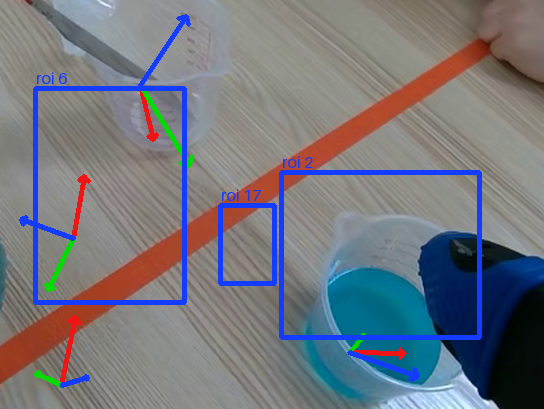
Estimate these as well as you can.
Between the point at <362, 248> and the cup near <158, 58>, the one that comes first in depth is the point at <362, 248>.
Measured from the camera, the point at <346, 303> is 13 inches away.
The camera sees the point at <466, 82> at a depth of 19 inches.
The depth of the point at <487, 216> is 16 inches.
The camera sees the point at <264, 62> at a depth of 18 inches.
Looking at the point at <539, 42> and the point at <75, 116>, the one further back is the point at <539, 42>.
